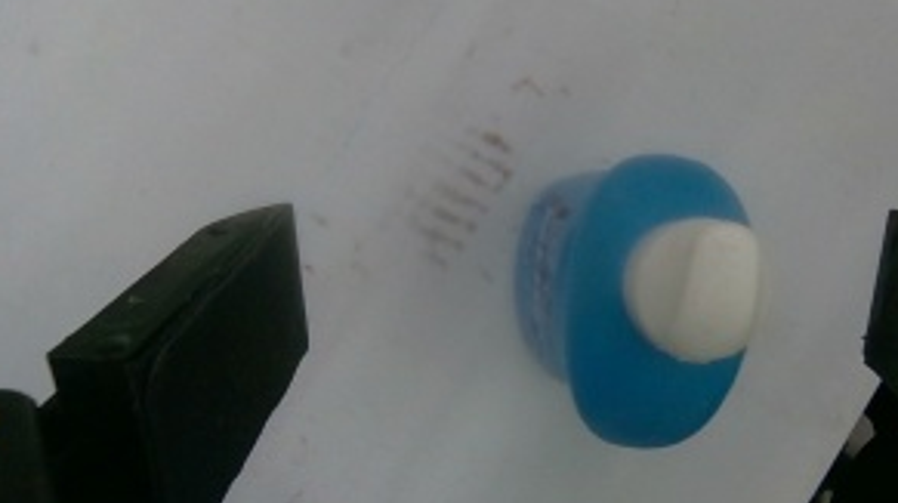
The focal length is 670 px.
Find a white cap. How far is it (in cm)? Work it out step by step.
Location: (695, 260)
Edges: (692, 220), (692, 359)
Span in pixels = 359 - 220 = 139 px
Real span ≈ 3.1 cm
Distance = focal length * real span / span in pixels = 670 * 3.1 / 139 = 14.9 cm
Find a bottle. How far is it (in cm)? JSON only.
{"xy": [640, 288], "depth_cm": 15.3}
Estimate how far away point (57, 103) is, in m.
0.322
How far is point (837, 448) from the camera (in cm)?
34.8
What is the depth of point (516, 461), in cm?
33.3
